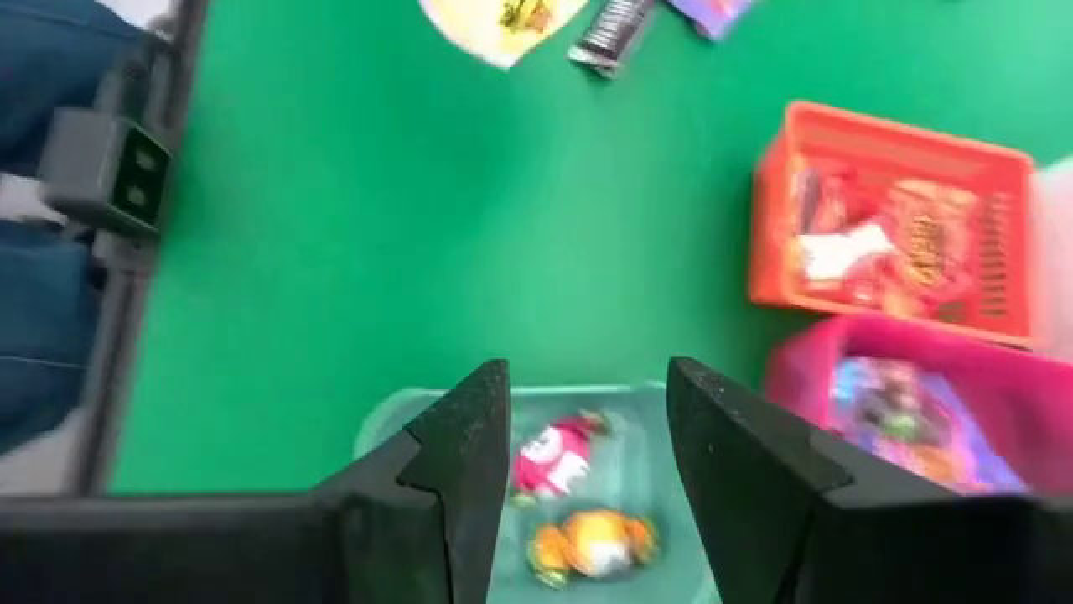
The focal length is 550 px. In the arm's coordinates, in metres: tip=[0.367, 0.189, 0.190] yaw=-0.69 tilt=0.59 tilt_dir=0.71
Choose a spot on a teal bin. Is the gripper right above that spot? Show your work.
Teal bin: at (631, 484)
Going straight down, the gripper lands at: (514, 412)
Gap right in the picture: about 0.063 m
Gap up in the picture: about -0.037 m
Picture right, in the arm's axes = (cos(yaw), sin(yaw)) = (cos(-0.69), sin(-0.69)) = (0.771, -0.637)
Picture up, in the arm's axes = (-sin(yaw), cos(yaw)) = (0.637, 0.771)
Move = gap right * picture right + gap up * picture up = 0.063 * (0.771, -0.637) + (-0.037) * (0.637, 0.771) = (0.025, -0.069) m
Target = tip + move = (0.367, 0.189) + (0.025, -0.069) = (0.392, 0.120) m
Distance to move = sqrt(0.025^2 + (-0.069)^2) = 0.073 m
Lined up (within 0.02 m)? 0.073 >= 0.02, so no
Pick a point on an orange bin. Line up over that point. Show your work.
Orange bin: at (892, 200)
Going straight down, the gripper lands at: (514, 412)
Gap right in the picture: about 0.220 m
Gap up in the picture: about 0.122 m
Picture right, in the arm's axes = (cos(yaw), sin(yaw)) = (cos(-0.69), sin(-0.69)) = (0.771, -0.637)
Picture up, in the arm's axes = (-sin(yaw), cos(yaw)) = (0.637, 0.771)
Move = gap right * picture right + gap up * picture up = 0.220 * (0.771, -0.637) + 0.122 * (0.637, 0.771) = (0.247, -0.046) m
Target = tip + move = (0.367, 0.189) + (0.247, -0.046) = (0.614, 0.143) m
Distance to move = sqrt(0.247^2 + (-0.046)^2) = 0.251 m
Lined up already (within 0.02 m)? 0.251 >= 0.02, so no
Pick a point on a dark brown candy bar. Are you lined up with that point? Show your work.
Dark brown candy bar: at (601, 51)
Going straight down, the gripper lands at: (514, 412)
Gap right in the picture: about 0.048 m
Gap up in the picture: about 0.215 m
Picture right, in the arm's axes = (cos(yaw), sin(yaw)) = (cos(-0.69), sin(-0.69)) = (0.771, -0.637)
Picture up, in the arm's axes = (-sin(yaw), cos(yaw)) = (0.637, 0.771)
Move = gap right * picture right + gap up * picture up = 0.048 * (0.771, -0.637) + 0.215 * (0.637, 0.771) = (0.174, 0.135) m
Target = tip + move = (0.367, 0.189) + (0.174, 0.135) = (0.541, 0.324) m
Distance to move = sqrt(0.174^2 + 0.135^2) = 0.220 m
Lined up (within 0.02 m)? 0.220 >= 0.02, so no
